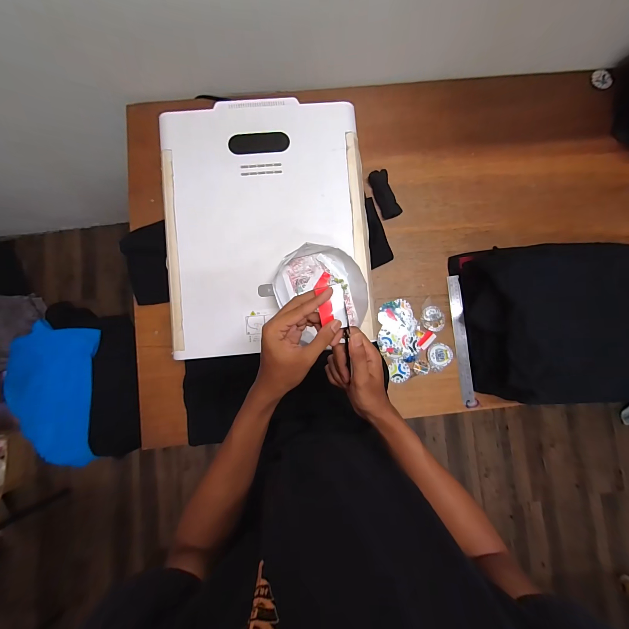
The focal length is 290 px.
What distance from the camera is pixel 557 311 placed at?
1.910 ft

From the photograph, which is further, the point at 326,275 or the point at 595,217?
the point at 595,217

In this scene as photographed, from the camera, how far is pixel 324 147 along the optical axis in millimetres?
582

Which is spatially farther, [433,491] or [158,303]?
[158,303]

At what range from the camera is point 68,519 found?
1339 mm

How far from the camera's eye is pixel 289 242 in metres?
0.571

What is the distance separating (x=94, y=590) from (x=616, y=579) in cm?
259.4

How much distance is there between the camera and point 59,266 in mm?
1551

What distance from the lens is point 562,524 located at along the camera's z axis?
151.4 cm

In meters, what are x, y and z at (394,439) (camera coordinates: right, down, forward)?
(0.112, 0.176, 0.402)

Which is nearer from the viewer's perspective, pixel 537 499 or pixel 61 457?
pixel 61 457

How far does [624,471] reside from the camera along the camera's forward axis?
1510 millimetres

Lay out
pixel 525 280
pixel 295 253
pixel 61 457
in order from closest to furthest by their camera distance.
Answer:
pixel 295 253 → pixel 525 280 → pixel 61 457

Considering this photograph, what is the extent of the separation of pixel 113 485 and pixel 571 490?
236.5cm

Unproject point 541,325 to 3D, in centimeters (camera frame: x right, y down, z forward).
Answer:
(46.6, 2.3, 58.7)

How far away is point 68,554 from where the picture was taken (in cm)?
133.1

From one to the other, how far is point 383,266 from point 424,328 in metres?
0.190

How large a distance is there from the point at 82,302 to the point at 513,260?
6.212 ft

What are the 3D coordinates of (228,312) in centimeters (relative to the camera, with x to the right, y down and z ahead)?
(-16.8, -0.4, 55.8)

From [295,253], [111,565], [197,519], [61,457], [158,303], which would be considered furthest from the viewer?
[111,565]

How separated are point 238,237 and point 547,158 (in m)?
0.843

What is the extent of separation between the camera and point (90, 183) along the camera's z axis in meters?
1.488

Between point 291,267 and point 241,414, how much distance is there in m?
0.298
